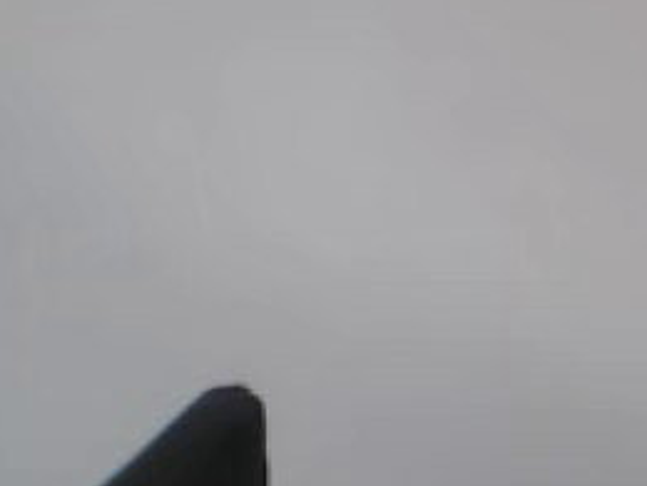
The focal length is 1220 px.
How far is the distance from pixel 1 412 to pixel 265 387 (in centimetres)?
7.7

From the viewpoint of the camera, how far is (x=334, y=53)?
0.372m

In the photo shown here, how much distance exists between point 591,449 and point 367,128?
0.115m

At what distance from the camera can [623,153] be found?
1.162 feet

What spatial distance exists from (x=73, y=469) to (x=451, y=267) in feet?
0.406

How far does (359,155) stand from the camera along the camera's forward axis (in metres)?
0.369

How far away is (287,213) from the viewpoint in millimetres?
372

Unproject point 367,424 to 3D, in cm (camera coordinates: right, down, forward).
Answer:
(1.3, 5.3, 36.3)

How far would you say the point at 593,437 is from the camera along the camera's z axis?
1.152 ft

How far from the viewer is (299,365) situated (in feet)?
1.208

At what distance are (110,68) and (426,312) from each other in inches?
4.80

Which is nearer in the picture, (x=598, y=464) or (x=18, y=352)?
(x=598, y=464)

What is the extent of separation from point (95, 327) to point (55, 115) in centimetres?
6.5

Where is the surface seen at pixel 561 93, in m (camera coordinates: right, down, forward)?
(0.070, -0.044, 0.359)

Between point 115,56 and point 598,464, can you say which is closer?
point 598,464

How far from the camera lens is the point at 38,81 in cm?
38.9

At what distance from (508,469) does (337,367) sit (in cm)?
5.8

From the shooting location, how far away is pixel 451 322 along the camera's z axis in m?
0.361

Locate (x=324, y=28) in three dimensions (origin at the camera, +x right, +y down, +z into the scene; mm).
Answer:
(0, -65, 373)

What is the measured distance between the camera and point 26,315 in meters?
0.384
